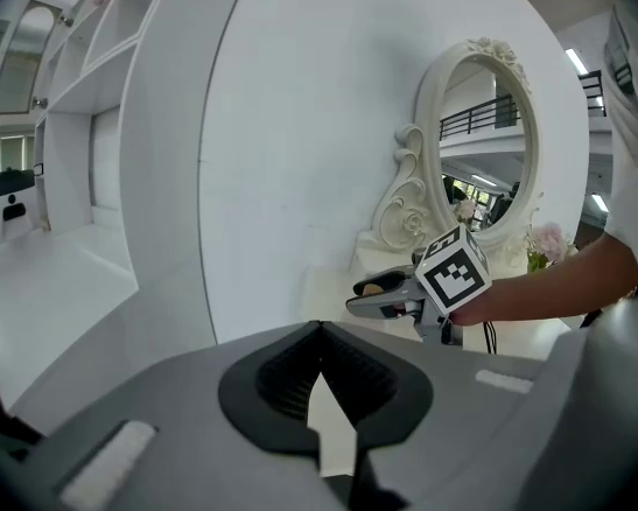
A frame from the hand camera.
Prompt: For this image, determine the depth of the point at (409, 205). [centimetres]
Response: Roughly 40.3 centimetres

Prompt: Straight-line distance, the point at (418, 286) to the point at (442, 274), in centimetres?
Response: Roughly 5.0 centimetres

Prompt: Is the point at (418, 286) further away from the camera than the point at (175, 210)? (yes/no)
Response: No

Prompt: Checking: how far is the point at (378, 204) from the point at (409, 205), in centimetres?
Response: Roughly 8.1 centimetres

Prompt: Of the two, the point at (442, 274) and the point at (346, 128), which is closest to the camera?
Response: The point at (442, 274)

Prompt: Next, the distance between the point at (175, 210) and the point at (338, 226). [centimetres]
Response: Roughly 43.4 centimetres

